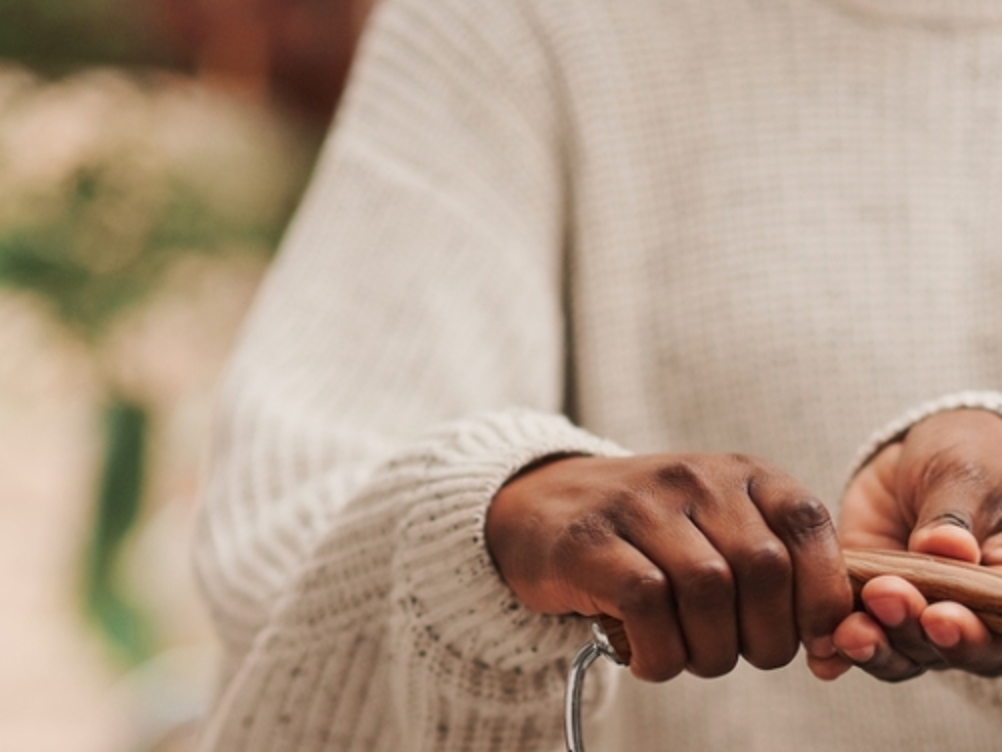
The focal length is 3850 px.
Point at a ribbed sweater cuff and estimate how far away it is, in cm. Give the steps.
Location: (459, 541)
Opposite edges: (451, 665), (507, 411)
Size in the image = √((507 − 451)² + (665 − 411)²) = 260 px
Actual size ≈ 8.0 cm
Depth = focal length × actual size ÷ size in the image = 3850 × 8.0 ÷ 260 = 118.5 cm
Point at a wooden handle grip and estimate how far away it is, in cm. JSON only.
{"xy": [979, 593], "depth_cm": 109.9}
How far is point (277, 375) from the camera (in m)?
1.42
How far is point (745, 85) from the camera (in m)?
1.49
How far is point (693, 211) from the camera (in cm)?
147.5
